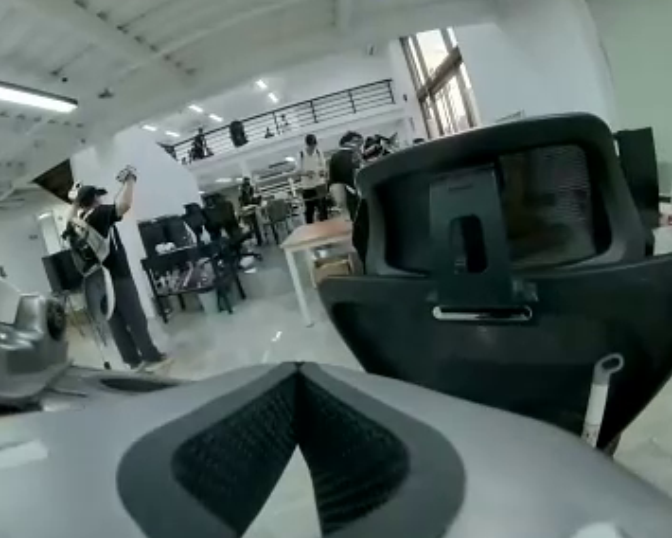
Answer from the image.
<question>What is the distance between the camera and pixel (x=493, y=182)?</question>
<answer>That's 0.22 m.</answer>
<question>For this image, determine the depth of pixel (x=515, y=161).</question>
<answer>Depth: 0.22 m.</answer>
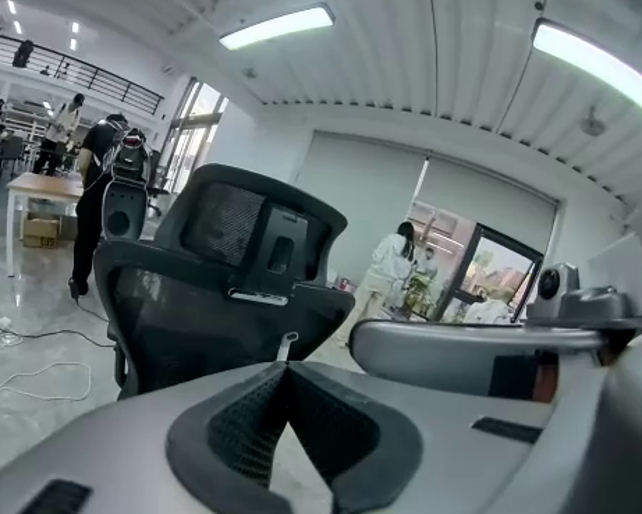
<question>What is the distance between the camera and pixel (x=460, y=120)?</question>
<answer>That's 2.04 m.</answer>
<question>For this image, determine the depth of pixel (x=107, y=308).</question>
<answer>Depth: 0.25 m.</answer>
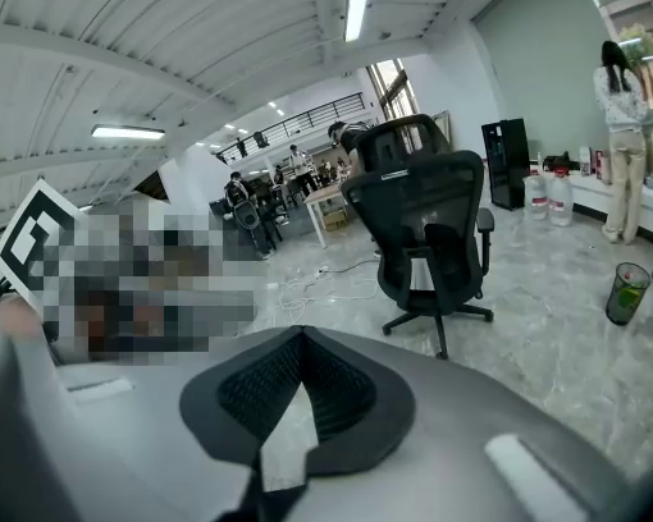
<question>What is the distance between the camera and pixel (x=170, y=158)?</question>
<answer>That's 2.93 m.</answer>
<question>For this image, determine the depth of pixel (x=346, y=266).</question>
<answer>Depth: 2.19 m.</answer>
